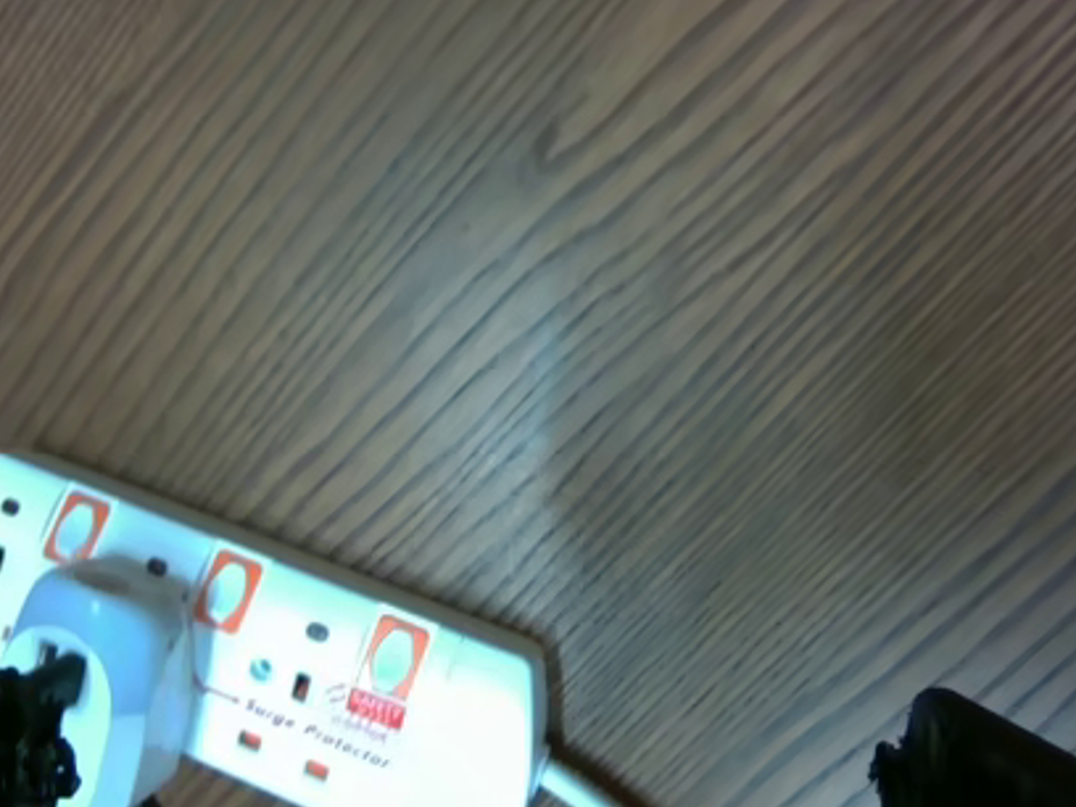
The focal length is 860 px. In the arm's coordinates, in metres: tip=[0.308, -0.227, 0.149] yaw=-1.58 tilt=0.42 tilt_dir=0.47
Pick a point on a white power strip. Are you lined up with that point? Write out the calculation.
White power strip: pixel (373, 694)
Where the gripper would land: (605, 506)
Offset right in the picture ≈ -0.062 m
Offset up in the picture ≈ -0.052 m
Picture right, in the arm's axes = (cos(yaw), sin(yaw)) = (cos(-1.58), sin(-1.58)) = (-0.009, -1.000)
Picture up, in the arm's axes = (-sin(yaw), cos(yaw)) = (1.000, -0.009)
Move = offset right × picture right + offset up × picture up = -0.062 × (-0.009, -1.000) + (-0.052) × (1.000, -0.009) = (-0.051, 0.062) m
Target = tip + move = (0.308, -0.227) + (-0.051, 0.062) = (0.257, -0.165) m
Length of the move = √((-0.051)² + 0.062²) = 0.080 m
Lined up (within 0.02 m)? 0.080 ≥ 0.02, so no
